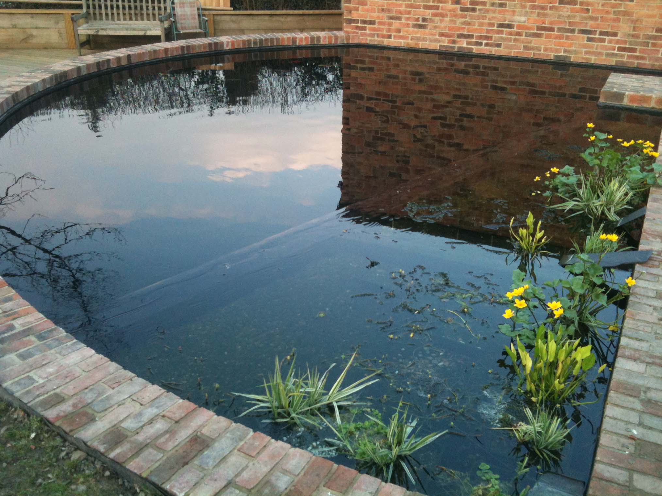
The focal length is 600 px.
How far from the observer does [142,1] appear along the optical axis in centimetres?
1037

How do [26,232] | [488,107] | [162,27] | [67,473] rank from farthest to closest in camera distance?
[162,27] > [488,107] > [26,232] > [67,473]

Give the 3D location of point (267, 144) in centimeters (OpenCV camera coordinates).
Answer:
(-63, -103, 597)

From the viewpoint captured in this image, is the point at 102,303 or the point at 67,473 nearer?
the point at 67,473

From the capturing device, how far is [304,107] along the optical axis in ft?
23.9

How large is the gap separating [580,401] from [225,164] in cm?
369

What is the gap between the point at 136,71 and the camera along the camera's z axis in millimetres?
8431

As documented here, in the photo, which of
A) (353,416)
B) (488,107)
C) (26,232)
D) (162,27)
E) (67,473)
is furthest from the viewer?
(162,27)

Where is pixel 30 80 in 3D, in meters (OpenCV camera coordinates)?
(-3.51, -1.96, 7.01)

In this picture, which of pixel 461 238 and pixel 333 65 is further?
pixel 333 65

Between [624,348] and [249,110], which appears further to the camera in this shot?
[249,110]

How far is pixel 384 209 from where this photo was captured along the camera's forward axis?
4677 mm

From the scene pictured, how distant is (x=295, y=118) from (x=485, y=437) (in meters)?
5.02

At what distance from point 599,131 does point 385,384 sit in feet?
15.3

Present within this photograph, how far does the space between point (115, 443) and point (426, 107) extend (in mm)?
5626

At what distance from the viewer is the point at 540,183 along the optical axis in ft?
16.7

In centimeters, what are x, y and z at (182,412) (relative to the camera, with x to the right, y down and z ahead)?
(-60, 66, 241)

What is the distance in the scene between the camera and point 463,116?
263 inches

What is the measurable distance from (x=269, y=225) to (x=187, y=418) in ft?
7.06

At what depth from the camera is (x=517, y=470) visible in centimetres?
242

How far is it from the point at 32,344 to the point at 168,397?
78 cm

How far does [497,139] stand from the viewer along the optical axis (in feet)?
19.9

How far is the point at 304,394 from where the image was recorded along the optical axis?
2691 mm
